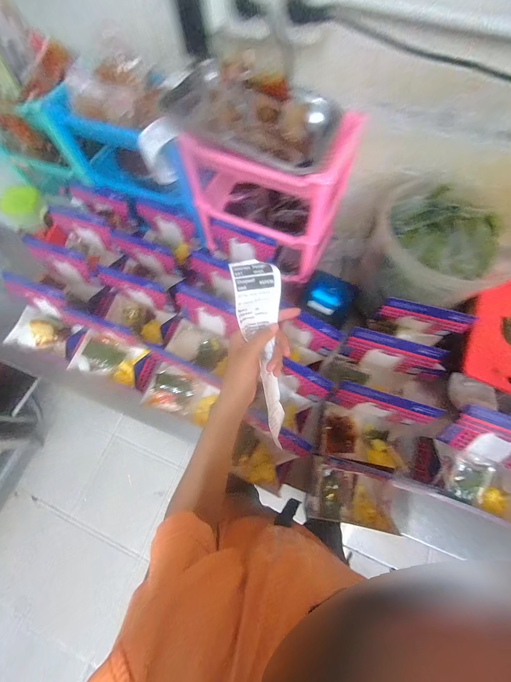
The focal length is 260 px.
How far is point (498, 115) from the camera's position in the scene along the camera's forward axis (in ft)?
1.405

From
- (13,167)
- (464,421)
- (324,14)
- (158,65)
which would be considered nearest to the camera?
(324,14)

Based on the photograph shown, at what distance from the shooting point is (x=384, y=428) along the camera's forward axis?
0.559 meters

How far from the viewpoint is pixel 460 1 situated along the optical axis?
33.7 centimetres

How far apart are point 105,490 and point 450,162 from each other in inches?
70.08

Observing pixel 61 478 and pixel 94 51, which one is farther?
pixel 61 478

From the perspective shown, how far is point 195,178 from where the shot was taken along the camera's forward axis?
21.02 inches

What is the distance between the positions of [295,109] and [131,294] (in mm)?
517

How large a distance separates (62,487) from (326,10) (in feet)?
6.099

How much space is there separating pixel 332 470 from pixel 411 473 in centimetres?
16.7

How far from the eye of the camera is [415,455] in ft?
1.750

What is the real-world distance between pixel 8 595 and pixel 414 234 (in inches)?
81.40

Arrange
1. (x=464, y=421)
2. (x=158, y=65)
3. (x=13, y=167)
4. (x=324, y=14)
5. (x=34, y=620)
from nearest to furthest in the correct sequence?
(x=324, y=14) < (x=464, y=421) < (x=158, y=65) < (x=13, y=167) < (x=34, y=620)

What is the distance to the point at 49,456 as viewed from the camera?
4.256ft

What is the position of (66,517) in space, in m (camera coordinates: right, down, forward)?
(-0.902, 0.844, 1.218)

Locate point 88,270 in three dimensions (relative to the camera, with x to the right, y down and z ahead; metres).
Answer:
(-0.426, -0.180, 0.651)

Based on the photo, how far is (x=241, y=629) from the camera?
0.165 metres

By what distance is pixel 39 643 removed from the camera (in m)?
1.181

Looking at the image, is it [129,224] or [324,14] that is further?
[129,224]

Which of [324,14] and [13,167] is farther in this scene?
[13,167]

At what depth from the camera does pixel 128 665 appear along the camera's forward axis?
0.438ft

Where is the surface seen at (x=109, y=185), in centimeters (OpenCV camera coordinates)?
(-37.5, -39.9, 65.3)

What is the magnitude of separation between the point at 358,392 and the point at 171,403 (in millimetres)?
397
